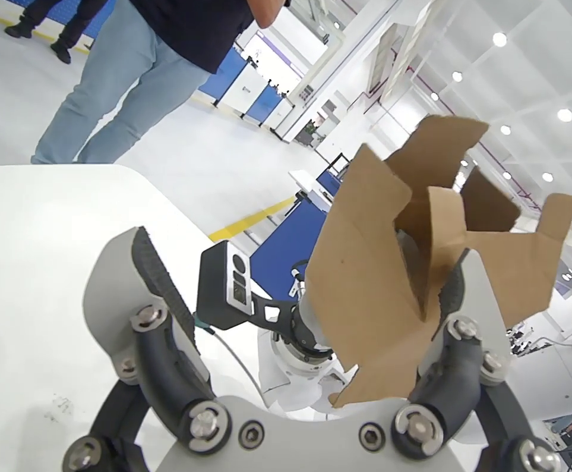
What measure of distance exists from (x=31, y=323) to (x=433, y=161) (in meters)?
0.388

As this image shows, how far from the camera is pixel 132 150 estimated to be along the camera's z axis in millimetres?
2161

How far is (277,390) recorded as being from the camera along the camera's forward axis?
31.2cm

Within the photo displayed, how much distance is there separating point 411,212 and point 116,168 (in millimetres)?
608

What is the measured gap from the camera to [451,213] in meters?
0.121

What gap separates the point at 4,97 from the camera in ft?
5.081

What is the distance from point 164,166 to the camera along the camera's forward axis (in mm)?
2328

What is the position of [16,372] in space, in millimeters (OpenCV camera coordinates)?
(-243, 122, 254)

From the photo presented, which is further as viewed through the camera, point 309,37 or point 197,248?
point 309,37

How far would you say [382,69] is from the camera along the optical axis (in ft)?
20.283

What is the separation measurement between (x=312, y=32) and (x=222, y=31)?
6108 millimetres

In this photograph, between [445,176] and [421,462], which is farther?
[445,176]

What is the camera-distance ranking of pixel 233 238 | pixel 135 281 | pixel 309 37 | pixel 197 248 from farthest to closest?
pixel 309 37, pixel 233 238, pixel 197 248, pixel 135 281

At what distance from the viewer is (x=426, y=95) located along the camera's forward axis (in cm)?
623.6

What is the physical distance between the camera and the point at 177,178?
2.366 meters

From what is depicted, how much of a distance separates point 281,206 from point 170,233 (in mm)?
3222

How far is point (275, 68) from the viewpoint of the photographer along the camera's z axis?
600.9cm

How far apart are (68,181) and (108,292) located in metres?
0.501

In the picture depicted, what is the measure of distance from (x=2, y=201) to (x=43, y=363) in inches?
8.92

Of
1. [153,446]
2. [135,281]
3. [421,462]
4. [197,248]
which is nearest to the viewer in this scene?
[421,462]

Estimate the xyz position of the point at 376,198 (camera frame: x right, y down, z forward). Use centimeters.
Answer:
(4.2, -1.7, 13.0)

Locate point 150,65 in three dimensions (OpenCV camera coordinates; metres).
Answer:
(-0.523, -0.659, 1.110)
